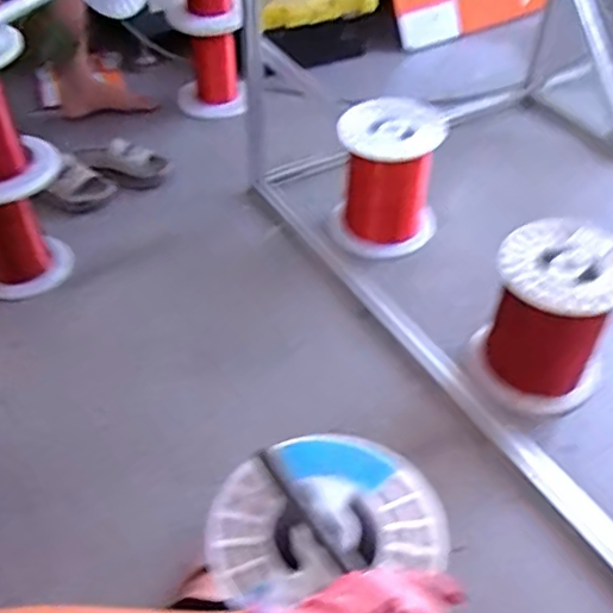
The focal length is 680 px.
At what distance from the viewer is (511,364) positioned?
3.725 feet

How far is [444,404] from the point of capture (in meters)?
1.086

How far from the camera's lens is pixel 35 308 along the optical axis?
4.358ft

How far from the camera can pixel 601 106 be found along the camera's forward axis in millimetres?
1693

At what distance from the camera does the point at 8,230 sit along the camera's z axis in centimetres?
132.5

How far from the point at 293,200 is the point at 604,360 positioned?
0.713 m

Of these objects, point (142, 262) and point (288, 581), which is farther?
point (142, 262)

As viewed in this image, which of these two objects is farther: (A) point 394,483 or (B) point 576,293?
(B) point 576,293

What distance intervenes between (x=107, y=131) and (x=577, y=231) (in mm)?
1162

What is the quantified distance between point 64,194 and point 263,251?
442 mm

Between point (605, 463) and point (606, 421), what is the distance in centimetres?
7.5

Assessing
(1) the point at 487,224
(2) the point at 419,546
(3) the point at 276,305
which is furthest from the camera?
(1) the point at 487,224

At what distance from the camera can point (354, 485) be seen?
0.536 metres

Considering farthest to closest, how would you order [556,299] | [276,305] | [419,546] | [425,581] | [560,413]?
[276,305] > [560,413] > [556,299] > [419,546] > [425,581]

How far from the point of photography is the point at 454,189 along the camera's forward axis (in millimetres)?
1622

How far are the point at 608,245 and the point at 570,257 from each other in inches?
2.82

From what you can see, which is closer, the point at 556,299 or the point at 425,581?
the point at 425,581

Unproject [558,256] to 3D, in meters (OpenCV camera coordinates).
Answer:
(0.379, -0.074, 1.065)

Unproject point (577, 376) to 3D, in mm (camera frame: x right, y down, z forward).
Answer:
(439, 115, 1133)

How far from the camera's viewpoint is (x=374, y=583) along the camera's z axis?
1.420 ft

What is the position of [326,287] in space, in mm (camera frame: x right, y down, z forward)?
(38, -35, 1317)

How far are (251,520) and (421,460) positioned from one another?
0.569 meters

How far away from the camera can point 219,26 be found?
1.972 m
